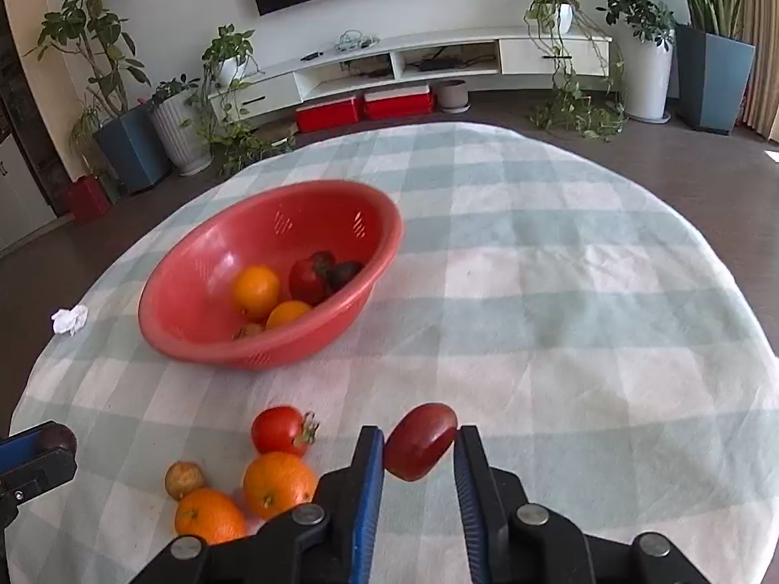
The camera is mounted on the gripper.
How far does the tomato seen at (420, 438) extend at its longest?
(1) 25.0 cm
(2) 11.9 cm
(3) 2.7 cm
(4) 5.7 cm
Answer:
3
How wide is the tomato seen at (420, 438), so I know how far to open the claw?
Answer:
1.6 cm
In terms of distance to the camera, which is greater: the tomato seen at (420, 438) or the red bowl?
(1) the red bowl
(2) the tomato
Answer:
1
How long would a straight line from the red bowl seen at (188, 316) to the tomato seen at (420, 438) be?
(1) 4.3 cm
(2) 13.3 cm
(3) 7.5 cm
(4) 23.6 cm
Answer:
4
